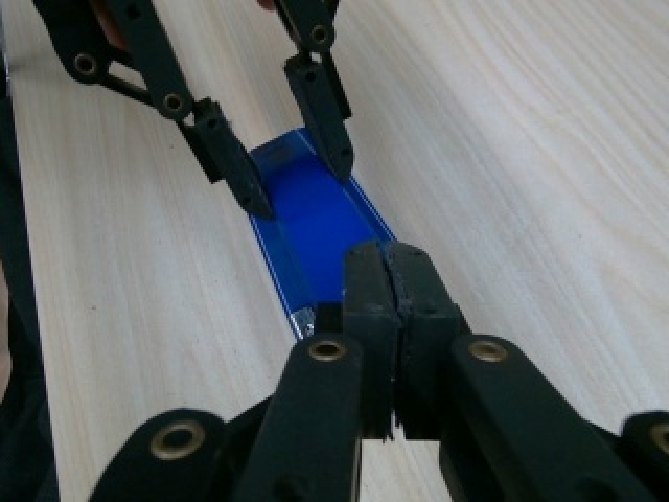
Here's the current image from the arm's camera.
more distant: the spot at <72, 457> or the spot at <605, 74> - the spot at <605, 74>
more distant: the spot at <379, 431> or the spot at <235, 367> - the spot at <235, 367>
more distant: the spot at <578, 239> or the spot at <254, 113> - the spot at <254, 113>
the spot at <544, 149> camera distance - 21.1 cm
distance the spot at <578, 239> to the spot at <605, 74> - 9.3 cm
